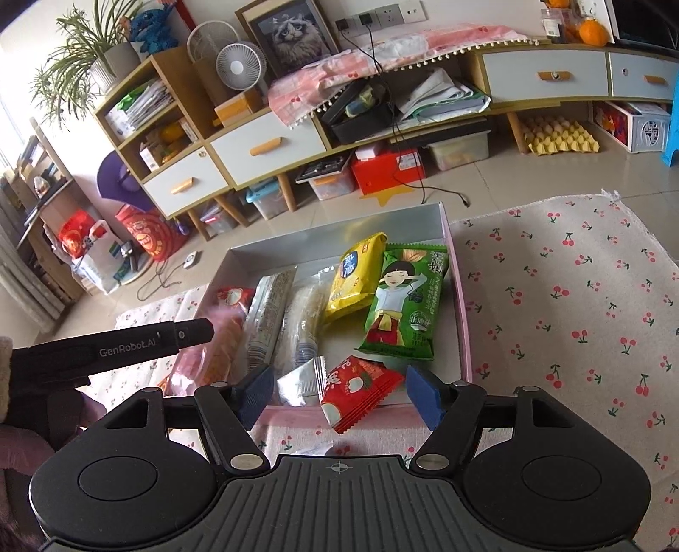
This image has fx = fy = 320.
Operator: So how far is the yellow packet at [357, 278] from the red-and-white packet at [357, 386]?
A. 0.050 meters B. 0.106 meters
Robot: B
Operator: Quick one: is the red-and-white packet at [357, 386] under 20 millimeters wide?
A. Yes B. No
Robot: B
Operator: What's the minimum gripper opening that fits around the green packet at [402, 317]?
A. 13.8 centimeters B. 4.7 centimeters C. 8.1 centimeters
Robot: B
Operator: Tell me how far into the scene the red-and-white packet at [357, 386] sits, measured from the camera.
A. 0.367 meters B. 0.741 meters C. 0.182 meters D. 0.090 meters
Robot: C
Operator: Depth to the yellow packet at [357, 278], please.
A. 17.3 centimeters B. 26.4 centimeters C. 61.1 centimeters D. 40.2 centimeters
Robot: B
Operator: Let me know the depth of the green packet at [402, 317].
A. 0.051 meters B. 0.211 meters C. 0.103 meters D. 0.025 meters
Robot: B
